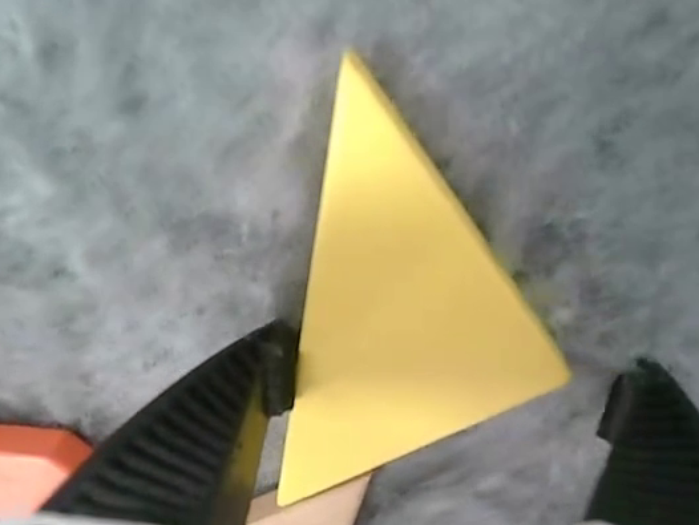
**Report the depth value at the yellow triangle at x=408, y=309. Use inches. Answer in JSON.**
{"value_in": 4.1}

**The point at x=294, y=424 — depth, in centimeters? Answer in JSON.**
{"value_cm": 12.2}

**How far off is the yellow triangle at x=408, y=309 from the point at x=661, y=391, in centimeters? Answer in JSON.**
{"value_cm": 4.3}

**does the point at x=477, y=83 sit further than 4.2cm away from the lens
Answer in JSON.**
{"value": true}

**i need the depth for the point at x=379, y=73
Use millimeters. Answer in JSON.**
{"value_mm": 91}

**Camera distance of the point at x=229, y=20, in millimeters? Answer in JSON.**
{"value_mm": 87}

